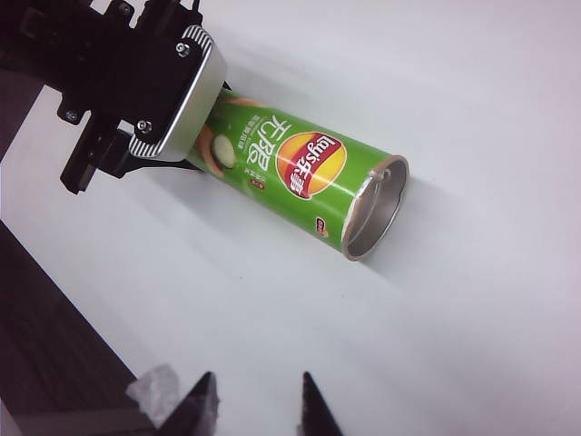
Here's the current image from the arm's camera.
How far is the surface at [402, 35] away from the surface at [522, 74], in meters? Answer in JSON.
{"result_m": 0.092}
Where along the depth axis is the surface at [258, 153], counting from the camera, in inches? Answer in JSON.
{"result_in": 9.5}
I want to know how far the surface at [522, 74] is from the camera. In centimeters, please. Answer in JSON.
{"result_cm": 27.1}
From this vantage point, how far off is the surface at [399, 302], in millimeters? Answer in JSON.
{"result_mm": 266}
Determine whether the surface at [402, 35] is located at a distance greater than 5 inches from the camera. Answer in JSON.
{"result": true}
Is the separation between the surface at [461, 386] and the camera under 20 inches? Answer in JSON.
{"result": true}
